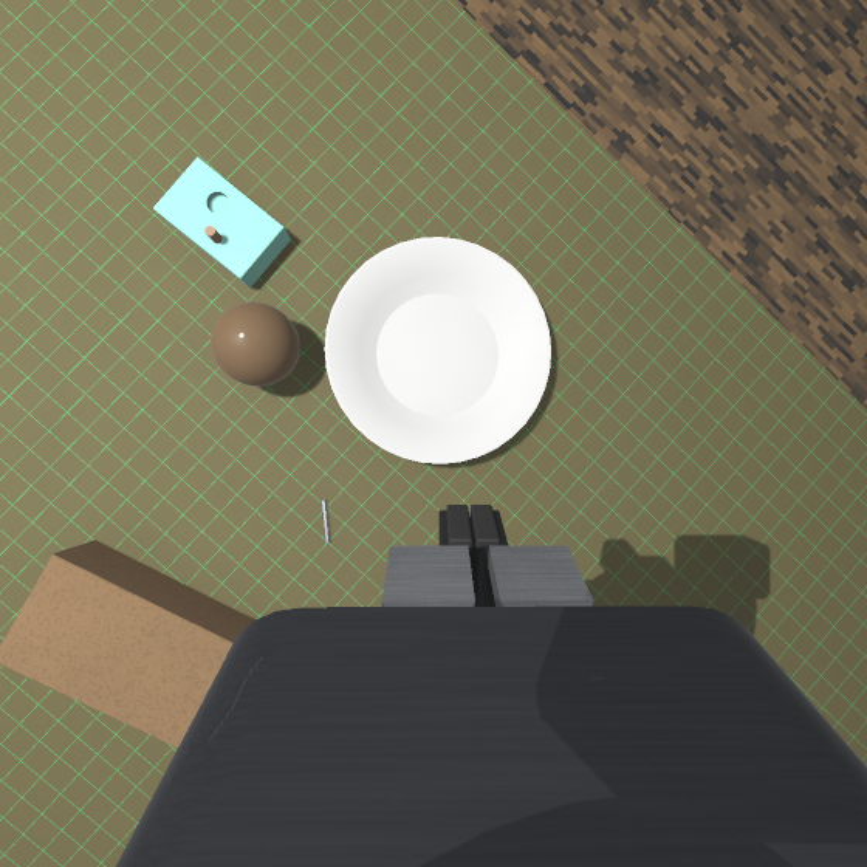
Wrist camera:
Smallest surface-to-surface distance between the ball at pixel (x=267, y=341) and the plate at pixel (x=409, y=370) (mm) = 20
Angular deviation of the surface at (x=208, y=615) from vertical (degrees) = 0
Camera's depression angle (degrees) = 86
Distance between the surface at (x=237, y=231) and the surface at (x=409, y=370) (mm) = 183
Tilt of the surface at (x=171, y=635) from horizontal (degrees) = 0
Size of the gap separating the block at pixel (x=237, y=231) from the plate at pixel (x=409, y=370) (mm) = 69
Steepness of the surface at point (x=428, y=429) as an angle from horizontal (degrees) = 26
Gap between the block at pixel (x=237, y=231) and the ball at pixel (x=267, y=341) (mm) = 28
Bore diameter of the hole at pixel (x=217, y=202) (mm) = 18
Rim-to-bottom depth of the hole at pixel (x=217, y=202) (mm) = 6
